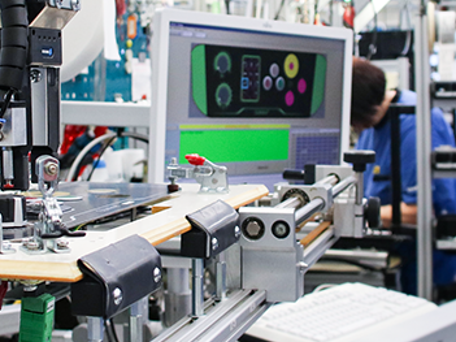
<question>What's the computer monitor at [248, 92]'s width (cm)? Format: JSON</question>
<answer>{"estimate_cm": 40.9}</answer>
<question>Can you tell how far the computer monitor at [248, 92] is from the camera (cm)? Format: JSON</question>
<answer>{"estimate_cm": 228.3}</answer>
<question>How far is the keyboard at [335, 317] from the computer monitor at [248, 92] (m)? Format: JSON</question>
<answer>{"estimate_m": 0.538}</answer>
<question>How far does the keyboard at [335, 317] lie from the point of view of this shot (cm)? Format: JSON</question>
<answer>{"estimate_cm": 196.1}</answer>
